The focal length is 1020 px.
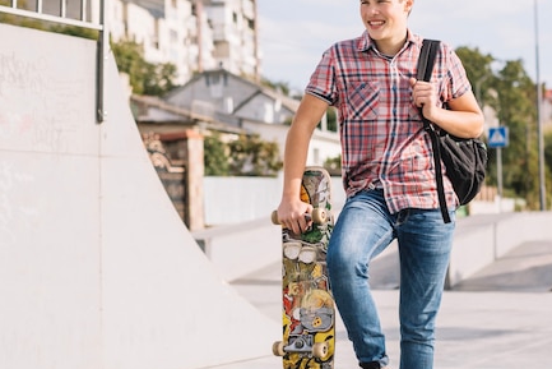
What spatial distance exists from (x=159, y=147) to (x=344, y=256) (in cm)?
1794

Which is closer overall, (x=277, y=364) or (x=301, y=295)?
(x=301, y=295)

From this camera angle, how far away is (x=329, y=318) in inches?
152

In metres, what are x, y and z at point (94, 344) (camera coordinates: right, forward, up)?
(-1.07, 6.08, -0.94)

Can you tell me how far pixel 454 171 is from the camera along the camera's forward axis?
3.76 metres

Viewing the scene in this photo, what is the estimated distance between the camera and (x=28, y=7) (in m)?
58.2

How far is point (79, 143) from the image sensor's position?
239 inches

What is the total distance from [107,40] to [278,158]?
35.1 m

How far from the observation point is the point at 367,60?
12.3 feet

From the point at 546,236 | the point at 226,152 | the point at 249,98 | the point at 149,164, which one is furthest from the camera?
the point at 249,98

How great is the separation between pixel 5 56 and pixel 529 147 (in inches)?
2425

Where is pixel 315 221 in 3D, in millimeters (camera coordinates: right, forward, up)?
(146, 3766, -136)

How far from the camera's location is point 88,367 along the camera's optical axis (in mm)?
6051

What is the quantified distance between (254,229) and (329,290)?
1282 centimetres

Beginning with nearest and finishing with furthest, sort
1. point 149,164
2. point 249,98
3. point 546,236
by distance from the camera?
point 149,164
point 546,236
point 249,98

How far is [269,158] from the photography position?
3878cm

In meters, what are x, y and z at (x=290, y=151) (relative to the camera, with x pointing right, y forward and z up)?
(0.05, 3.72, 0.12)

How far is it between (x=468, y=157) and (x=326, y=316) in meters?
0.80

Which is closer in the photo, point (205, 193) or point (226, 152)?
point (205, 193)

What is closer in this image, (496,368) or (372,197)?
(372,197)

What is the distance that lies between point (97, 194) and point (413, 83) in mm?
2952

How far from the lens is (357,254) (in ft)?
11.4

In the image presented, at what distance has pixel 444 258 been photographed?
376cm
